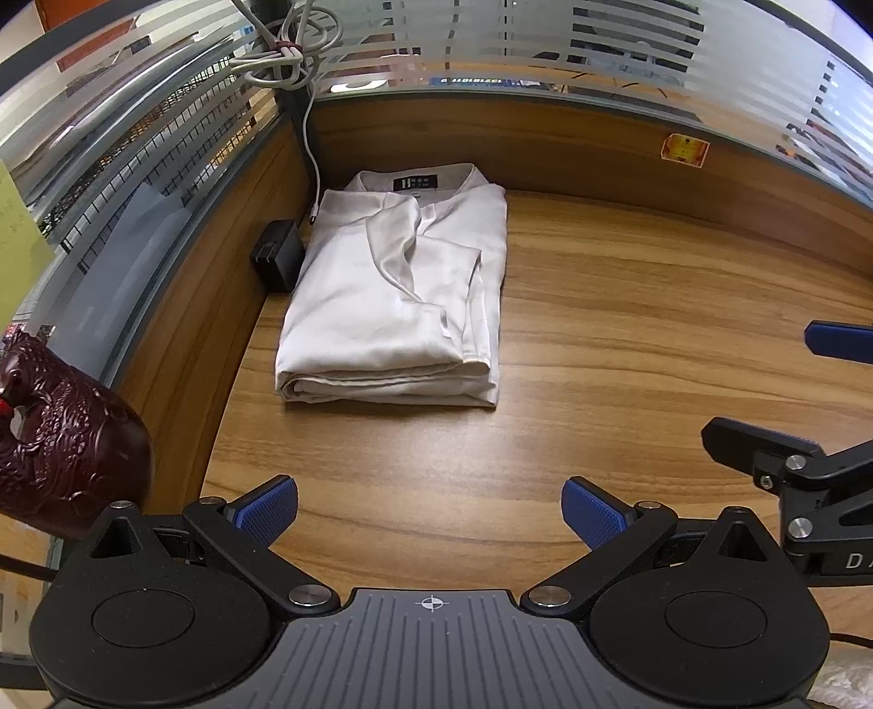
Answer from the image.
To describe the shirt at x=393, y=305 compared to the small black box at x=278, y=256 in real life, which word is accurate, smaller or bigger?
bigger
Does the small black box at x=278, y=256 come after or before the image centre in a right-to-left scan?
after
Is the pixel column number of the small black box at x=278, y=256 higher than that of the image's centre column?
no
